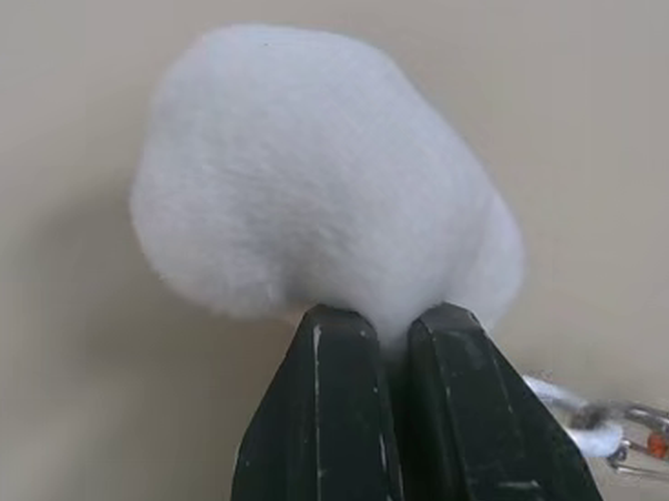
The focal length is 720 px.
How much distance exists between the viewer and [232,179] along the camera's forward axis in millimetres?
89

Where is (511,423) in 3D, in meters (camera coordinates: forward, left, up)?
(0.068, -0.017, -0.016)

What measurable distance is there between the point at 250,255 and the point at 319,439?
0.032m

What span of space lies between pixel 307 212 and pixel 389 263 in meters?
0.011

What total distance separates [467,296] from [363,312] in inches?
0.73

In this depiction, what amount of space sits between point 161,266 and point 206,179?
14 mm

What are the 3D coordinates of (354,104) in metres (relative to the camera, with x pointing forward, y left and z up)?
(0.089, -0.002, 0.018)

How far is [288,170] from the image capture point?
0.284 feet

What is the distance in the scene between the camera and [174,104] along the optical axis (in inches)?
3.67

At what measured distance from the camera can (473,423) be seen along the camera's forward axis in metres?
0.067

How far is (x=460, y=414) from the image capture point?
0.224 feet

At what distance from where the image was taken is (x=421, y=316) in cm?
8.4

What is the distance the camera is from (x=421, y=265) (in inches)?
3.38

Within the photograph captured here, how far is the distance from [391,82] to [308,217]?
22 mm

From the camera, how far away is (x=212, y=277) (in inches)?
3.65

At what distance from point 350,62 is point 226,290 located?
33 millimetres

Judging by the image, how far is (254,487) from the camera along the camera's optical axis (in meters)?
0.065

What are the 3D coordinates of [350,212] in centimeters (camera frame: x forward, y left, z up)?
(8.5, -0.2, 0.4)
